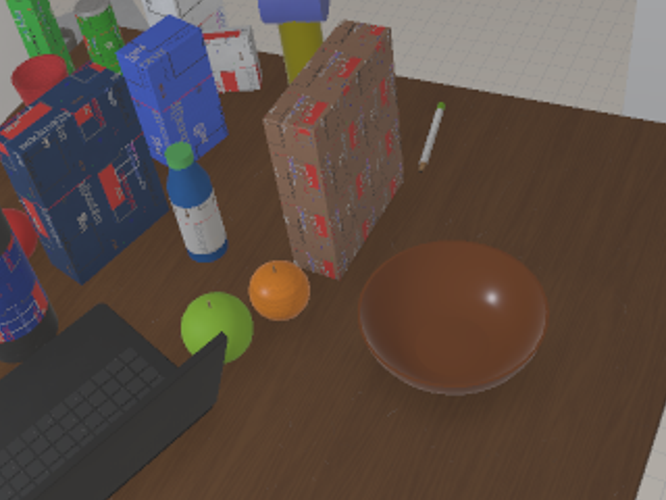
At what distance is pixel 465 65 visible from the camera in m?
2.460

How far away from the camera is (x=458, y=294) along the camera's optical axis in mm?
1032

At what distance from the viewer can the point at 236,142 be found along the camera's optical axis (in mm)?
1260

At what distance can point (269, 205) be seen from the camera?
1.174 metres

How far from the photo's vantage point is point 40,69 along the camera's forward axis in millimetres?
1300

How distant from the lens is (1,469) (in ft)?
3.104

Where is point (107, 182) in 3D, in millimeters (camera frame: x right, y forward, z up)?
(-260, 1079, 78)

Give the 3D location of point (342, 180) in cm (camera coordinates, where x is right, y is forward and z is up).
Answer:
(0.9, 101.0, 7.3)

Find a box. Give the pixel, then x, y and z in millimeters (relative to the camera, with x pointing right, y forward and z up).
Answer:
(338,146), at (5, 977, 105)

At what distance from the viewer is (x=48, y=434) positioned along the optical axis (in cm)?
96.9

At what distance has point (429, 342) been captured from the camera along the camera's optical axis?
100.8 centimetres

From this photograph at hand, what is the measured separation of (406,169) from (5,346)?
522mm

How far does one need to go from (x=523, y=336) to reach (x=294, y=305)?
23.1 centimetres
